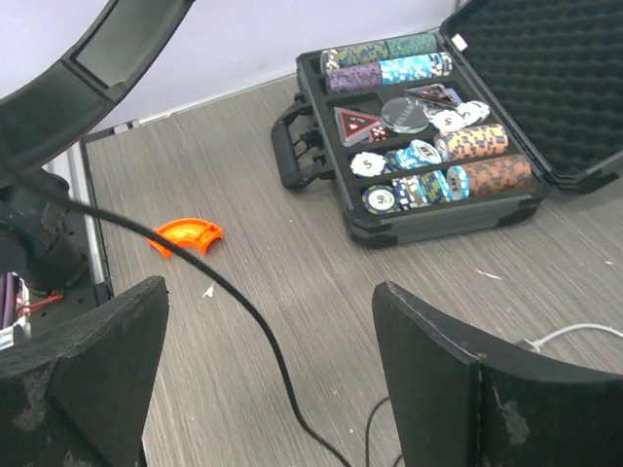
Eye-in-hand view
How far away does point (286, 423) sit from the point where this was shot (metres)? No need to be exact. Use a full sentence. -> From where the picture was taken, point (286, 423) is about 0.37 metres away.
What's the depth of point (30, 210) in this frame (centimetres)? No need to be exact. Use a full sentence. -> The distance between the lens and point (30, 210) is 35 centimetres.
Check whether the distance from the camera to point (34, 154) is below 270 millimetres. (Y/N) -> Y.
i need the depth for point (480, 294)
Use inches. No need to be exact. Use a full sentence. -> Point (480, 294) lies at roughly 17 inches from the camera.
